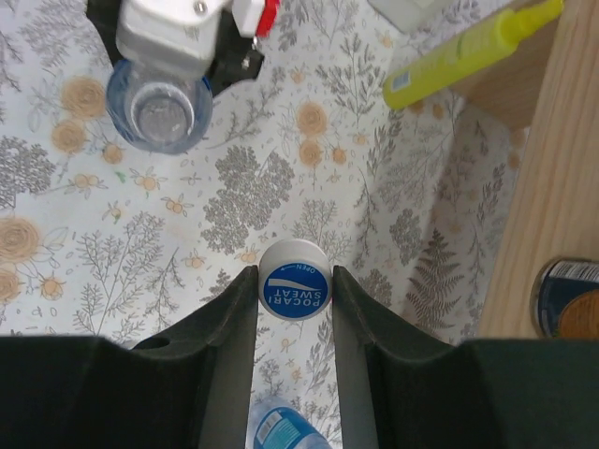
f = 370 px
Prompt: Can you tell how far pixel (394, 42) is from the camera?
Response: 0.485 m.

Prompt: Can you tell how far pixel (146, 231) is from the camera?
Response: 0.371 m.

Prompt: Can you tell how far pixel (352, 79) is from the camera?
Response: 0.460 m.

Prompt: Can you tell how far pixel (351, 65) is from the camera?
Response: 0.460 m.

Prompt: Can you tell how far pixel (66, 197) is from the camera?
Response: 0.345 m.

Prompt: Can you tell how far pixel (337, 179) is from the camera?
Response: 0.454 m.

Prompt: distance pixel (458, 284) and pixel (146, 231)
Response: 0.423 m.

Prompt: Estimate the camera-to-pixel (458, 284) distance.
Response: 0.530 m.

